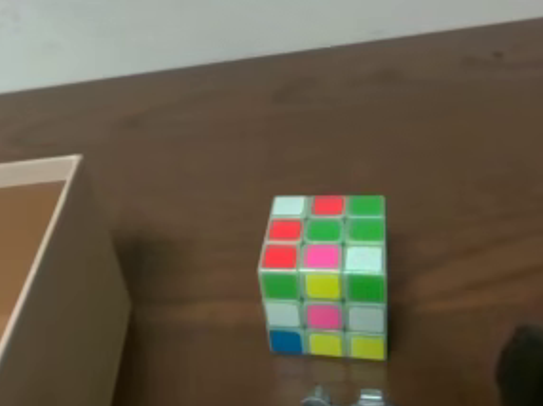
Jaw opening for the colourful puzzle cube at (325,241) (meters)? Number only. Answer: 0.054
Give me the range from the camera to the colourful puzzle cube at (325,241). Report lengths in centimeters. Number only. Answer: 28.0
